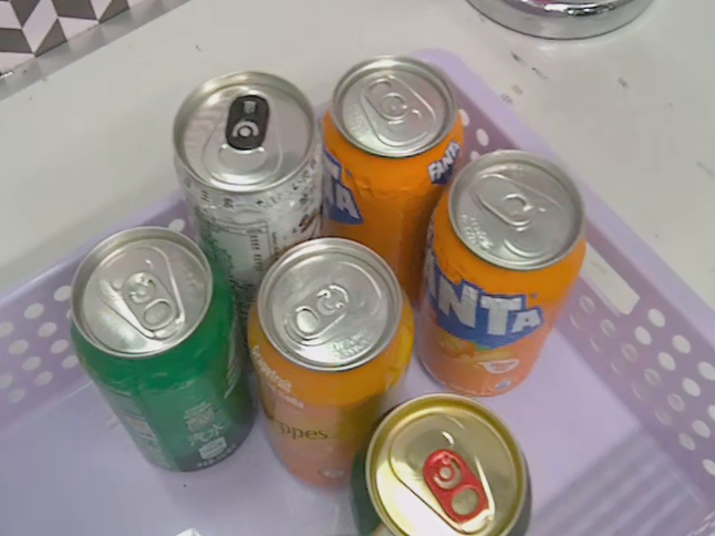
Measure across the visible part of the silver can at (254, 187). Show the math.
Actual span ≈ 5.2 cm
Edges: (191, 211), (319, 164)
Span in pixels = √((319 − 191)² + (211 − 164)²) = 136 px
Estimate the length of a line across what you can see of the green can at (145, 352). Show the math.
Actual span ≈ 6.1 cm
Edges: (83, 365), (237, 334)
Span in pixels = √((237 − 83)² + (365 − 334)²) = 157 px
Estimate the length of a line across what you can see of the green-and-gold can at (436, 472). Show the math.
Actual span ≈ 5.8 cm
Edges: (362, 452), (531, 498)
Span in pixels = √((531 − 362)² + (498 − 452)²) = 175 px
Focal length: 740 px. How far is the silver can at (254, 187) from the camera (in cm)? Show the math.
Distance = focal length × actual span / span in pixels = 740 × 5.2 / 136 = 28.3 cm
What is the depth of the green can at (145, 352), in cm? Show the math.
Distance = focal length × actual span / span in pixels = 740 × 6.1 / 157 = 28.8 cm
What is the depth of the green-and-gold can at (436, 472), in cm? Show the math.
Distance = focal length × actual span / span in pixels = 740 × 5.8 / 175 = 24.5 cm
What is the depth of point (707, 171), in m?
0.457
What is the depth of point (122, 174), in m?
0.461
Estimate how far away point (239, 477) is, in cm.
37.5
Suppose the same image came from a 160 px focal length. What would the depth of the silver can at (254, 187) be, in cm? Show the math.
Distance = focal length × actual span / span in pixels = 160 × 5.2 / 136 = 6.1 cm
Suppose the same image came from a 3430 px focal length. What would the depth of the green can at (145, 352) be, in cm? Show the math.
Distance = focal length × actual span / span in pixels = 3430 × 6.1 / 157 = 133.3 cm
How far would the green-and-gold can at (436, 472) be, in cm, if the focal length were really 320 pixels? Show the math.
Distance = focal length × actual span / span in pixels = 320 × 5.8 / 175 = 10.6 cm
